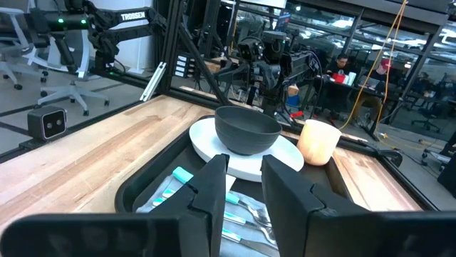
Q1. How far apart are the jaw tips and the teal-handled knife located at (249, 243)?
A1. ~224 millimetres

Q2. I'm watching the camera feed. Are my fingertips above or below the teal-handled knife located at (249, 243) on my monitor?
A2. above

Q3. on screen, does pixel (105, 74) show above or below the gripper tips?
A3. above

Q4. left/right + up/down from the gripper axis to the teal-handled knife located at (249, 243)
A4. right by 19 millimetres; down by 184 millimetres

